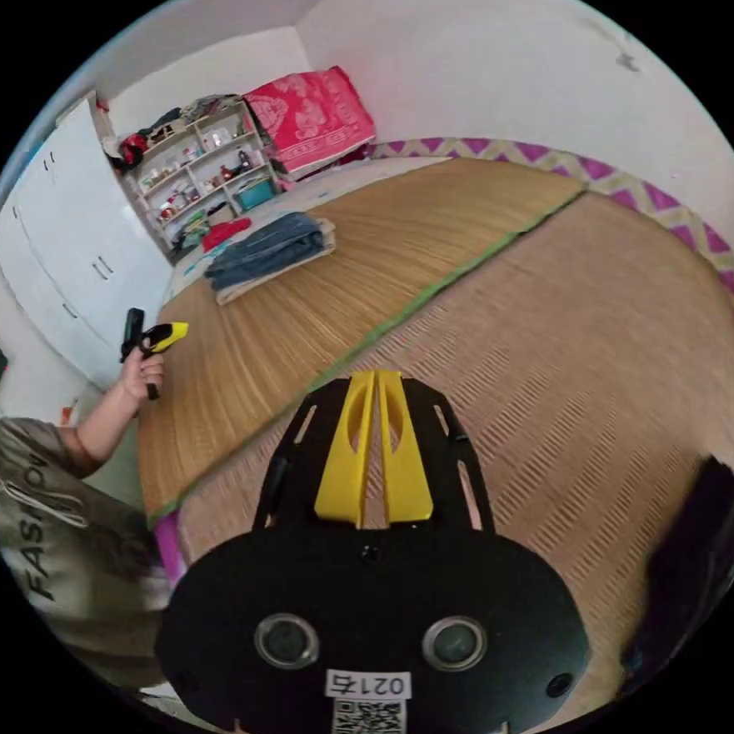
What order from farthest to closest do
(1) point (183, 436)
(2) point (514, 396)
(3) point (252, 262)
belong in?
(3) point (252, 262), (1) point (183, 436), (2) point (514, 396)

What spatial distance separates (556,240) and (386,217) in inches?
20.03

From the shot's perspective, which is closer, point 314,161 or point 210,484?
point 210,484

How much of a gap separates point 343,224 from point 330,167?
67.65 inches

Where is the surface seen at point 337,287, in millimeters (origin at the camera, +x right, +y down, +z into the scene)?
(-63, -171, 487)

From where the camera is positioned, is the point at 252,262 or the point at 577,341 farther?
the point at 252,262

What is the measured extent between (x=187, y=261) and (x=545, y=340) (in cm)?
191.0

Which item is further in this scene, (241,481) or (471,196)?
(471,196)

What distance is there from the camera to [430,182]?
0.86 m

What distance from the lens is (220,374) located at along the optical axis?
1.409 ft

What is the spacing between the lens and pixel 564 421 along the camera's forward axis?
0.743 feet

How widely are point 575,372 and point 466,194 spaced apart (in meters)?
0.79

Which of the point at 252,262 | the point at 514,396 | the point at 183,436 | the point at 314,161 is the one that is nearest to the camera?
the point at 514,396

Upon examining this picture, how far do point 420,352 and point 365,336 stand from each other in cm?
9.6

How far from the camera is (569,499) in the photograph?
175mm

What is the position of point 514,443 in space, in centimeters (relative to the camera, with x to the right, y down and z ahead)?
(17.2, 9.0, 23.4)

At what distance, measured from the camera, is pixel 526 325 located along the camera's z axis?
0.32 m

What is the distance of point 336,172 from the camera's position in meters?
1.68

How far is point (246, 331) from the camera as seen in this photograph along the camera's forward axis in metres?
0.49

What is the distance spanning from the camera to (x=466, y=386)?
0.963ft

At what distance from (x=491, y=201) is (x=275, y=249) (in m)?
0.72

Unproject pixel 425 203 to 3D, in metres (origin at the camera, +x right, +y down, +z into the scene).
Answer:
(0.195, -0.564, 0.686)

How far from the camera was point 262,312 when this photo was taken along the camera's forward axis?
0.51 meters
